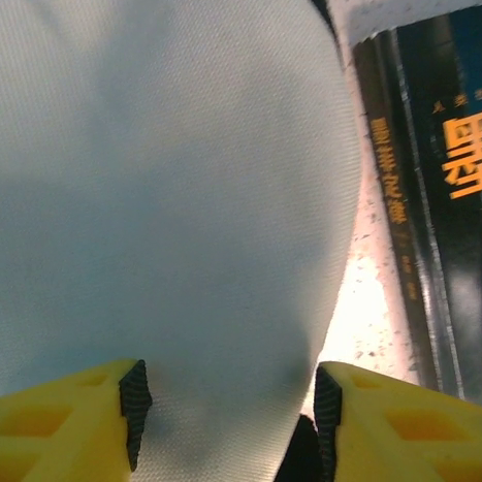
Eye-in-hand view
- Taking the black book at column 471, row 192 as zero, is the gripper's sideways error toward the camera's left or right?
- left
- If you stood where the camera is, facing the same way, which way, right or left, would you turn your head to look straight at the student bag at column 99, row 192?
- left
